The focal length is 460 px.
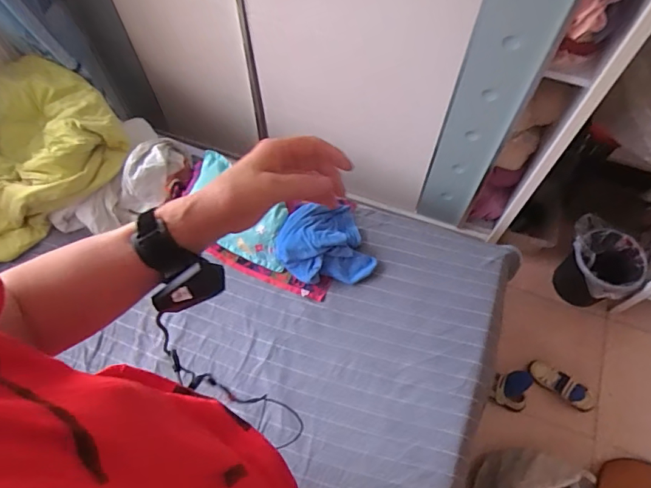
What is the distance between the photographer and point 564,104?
1469 mm

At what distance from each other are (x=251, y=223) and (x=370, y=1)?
116.1cm

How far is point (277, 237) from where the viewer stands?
55.83 inches

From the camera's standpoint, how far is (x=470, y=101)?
135.9cm

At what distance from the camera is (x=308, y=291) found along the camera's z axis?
142.5 centimetres

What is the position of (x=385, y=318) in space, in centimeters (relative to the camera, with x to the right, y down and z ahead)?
(18.4, 22.8, 138.7)

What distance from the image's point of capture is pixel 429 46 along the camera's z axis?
1398 millimetres

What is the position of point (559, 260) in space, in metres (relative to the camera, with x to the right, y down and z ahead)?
(1.001, 0.069, 1.947)

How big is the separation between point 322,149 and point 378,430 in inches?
40.61

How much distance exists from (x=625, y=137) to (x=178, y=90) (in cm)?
169.6

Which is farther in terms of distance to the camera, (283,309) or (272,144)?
(283,309)

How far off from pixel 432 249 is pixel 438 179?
0.314 meters

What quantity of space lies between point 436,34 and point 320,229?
673 mm

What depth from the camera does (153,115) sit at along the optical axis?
2.102 meters

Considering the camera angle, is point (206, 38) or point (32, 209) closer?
point (32, 209)

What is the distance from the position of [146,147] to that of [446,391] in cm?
120.7

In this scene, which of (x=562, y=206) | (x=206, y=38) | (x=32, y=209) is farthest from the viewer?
(x=562, y=206)

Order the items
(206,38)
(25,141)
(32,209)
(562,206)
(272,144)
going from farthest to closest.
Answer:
(562,206)
(206,38)
(25,141)
(32,209)
(272,144)

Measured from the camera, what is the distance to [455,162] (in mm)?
1597

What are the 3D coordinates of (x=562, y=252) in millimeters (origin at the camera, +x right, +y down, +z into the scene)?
(1010, 38, 1941)

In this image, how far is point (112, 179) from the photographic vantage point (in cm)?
147.4

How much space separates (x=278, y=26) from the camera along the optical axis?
1561mm
